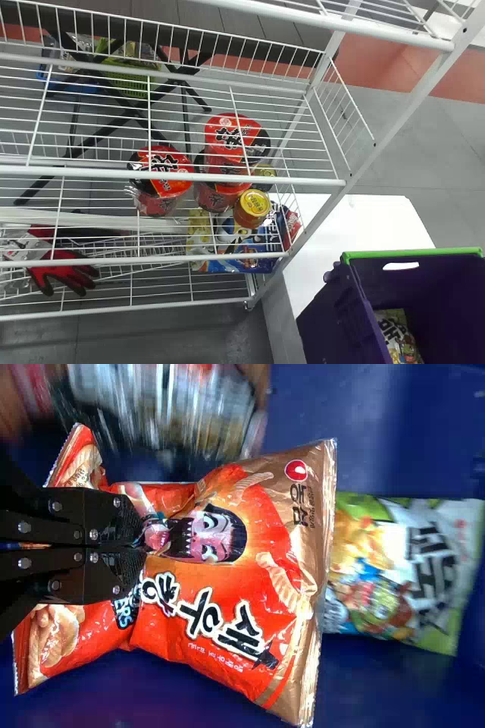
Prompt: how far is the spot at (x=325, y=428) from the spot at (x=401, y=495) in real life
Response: The estimated distance from the spot at (x=325, y=428) to the spot at (x=401, y=495) is 9.2 cm.

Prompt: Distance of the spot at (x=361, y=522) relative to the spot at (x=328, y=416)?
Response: As the crow flies, the spot at (x=328, y=416) to the spot at (x=361, y=522) is 10.1 cm.

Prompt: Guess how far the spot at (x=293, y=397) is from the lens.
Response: The camera is separated from the spot at (x=293, y=397) by 26.1 cm.

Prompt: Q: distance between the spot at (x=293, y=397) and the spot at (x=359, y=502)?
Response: The Euclidean distance from the spot at (x=293, y=397) to the spot at (x=359, y=502) measures 10.9 cm.

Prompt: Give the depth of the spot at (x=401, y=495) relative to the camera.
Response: The range from the camera to the spot at (x=401, y=495) is 26.8 cm.

